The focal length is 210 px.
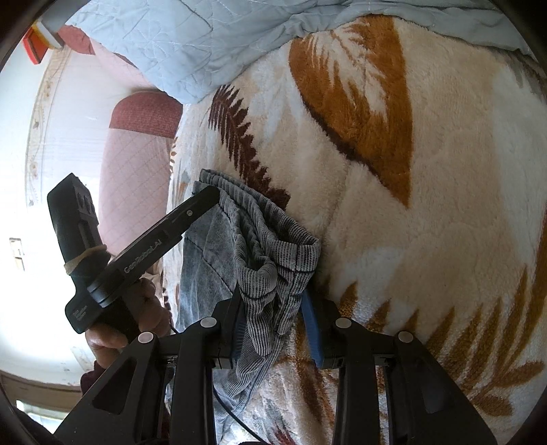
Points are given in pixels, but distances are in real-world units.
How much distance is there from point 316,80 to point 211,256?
6.75 inches

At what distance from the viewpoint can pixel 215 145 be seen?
8.75 inches

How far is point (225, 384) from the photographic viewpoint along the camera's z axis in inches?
5.94

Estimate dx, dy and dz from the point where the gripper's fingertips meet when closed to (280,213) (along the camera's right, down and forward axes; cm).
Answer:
(0.4, -4.6, 0.3)

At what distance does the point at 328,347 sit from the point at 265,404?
5.23 inches

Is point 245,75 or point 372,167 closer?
point 372,167

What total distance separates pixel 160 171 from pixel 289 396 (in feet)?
1.58

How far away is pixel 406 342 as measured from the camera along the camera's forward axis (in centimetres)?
6.0

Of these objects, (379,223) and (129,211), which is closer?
(379,223)

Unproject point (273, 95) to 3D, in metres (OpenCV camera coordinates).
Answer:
(0.001, -0.108, 0.146)

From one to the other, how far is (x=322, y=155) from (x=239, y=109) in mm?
127

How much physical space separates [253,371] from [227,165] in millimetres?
182

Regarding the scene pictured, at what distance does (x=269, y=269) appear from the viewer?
0.11m

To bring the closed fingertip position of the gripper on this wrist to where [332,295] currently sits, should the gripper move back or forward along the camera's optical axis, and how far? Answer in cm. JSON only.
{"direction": "back", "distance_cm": 2.8}

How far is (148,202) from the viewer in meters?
0.44

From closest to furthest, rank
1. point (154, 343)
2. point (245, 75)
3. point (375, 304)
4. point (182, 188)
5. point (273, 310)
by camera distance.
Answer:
point (154, 343)
point (375, 304)
point (273, 310)
point (245, 75)
point (182, 188)

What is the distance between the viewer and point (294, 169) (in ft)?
0.42

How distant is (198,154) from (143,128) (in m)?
0.25

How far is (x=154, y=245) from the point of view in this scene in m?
0.15

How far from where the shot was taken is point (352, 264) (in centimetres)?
9.4

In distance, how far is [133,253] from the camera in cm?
13.2

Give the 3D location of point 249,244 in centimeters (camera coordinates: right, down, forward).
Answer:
(-1.6, 1.1, 14.2)

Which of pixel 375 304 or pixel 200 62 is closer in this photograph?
pixel 375 304

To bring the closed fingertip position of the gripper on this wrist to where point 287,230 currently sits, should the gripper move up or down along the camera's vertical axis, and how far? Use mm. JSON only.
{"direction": "up", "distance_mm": 36}

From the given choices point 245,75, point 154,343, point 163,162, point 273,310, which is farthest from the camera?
point 163,162

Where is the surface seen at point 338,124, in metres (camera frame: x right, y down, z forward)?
(0.036, -0.057, 0.101)

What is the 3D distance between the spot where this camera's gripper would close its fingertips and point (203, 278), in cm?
10.5
